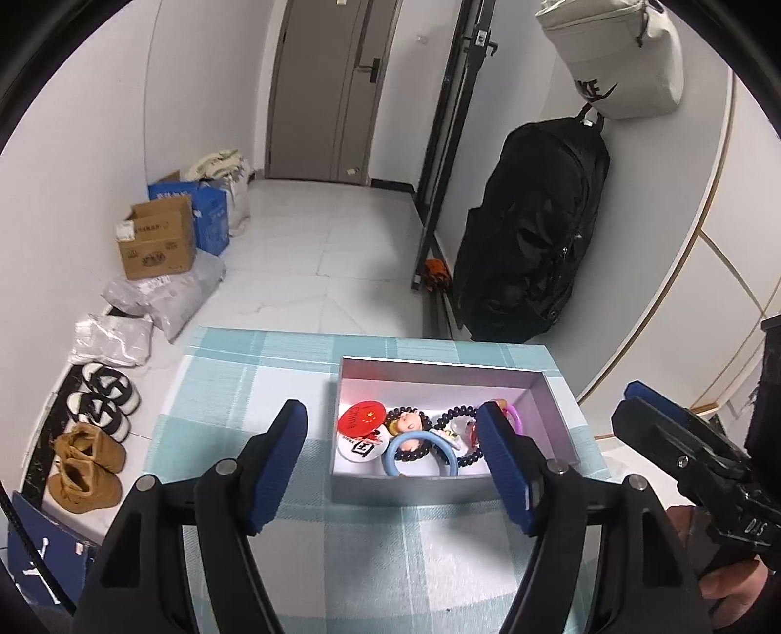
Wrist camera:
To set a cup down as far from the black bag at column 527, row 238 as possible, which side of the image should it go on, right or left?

left

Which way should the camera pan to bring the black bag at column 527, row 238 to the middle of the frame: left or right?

right

